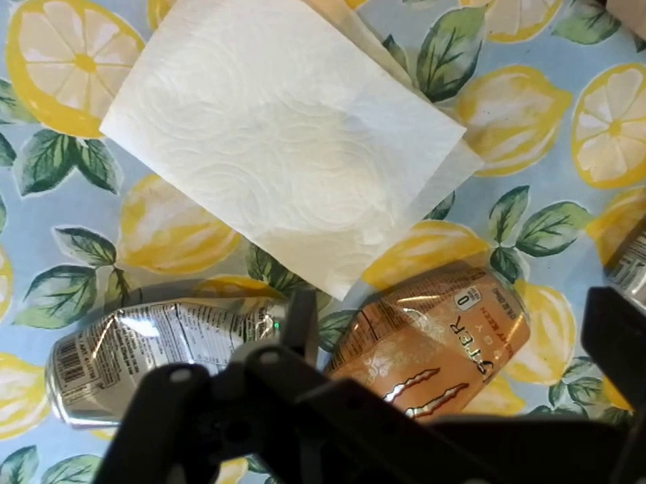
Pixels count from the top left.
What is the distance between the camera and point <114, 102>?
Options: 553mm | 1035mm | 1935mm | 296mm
296mm
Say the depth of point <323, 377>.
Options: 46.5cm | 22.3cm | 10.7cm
10.7cm
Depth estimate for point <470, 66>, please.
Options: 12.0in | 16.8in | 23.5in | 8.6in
12.0in
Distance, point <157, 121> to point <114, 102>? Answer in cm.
2.5cm
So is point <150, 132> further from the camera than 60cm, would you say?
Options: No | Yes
No
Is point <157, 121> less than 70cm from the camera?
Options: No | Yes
Yes
